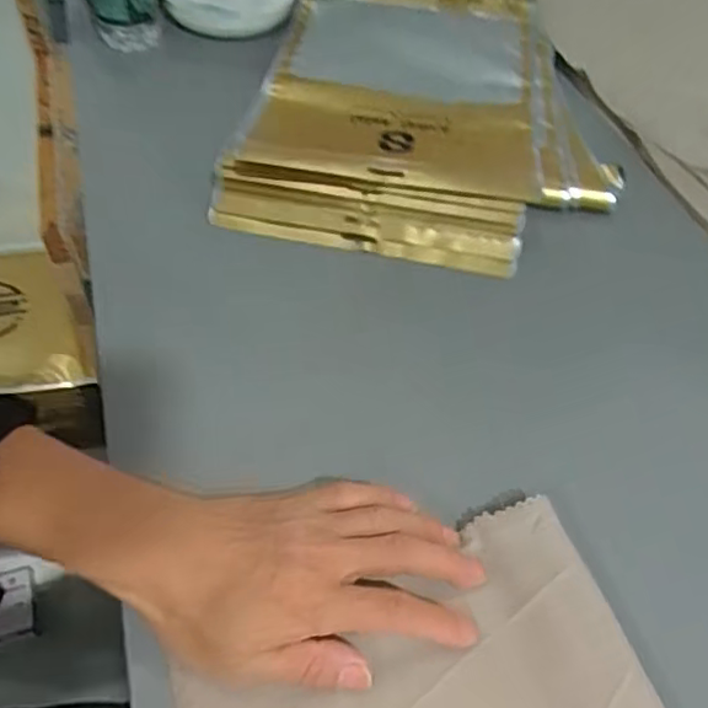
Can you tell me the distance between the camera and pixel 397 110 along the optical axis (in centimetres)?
63.2

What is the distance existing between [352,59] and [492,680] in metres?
0.64

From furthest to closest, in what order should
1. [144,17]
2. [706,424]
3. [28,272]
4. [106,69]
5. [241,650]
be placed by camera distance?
[28,272] → [106,69] → [144,17] → [706,424] → [241,650]

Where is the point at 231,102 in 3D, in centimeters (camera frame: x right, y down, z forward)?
(-13.7, -28.4, 81.6)

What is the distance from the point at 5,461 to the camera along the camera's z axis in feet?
1.15

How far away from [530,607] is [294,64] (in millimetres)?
577

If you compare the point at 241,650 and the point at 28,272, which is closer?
the point at 241,650

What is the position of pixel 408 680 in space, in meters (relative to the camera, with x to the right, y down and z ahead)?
(0.027, 0.161, 0.353)

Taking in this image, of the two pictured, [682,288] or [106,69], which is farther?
[106,69]

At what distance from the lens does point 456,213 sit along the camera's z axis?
55.7cm

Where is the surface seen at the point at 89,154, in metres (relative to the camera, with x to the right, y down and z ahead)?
(-0.338, -0.257, 0.944)

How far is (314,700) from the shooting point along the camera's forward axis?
1.136 ft

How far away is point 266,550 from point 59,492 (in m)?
0.10

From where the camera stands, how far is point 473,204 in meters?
0.55

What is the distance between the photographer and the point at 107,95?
2.729ft

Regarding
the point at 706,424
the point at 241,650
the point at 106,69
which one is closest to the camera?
the point at 241,650

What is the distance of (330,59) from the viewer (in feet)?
2.48

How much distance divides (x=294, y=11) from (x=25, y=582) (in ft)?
2.76

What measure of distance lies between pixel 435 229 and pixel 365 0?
0.34m

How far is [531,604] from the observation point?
1.223 ft

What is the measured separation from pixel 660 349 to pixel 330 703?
388 mm

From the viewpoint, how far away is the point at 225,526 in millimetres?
370

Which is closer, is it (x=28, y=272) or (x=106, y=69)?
(x=106, y=69)
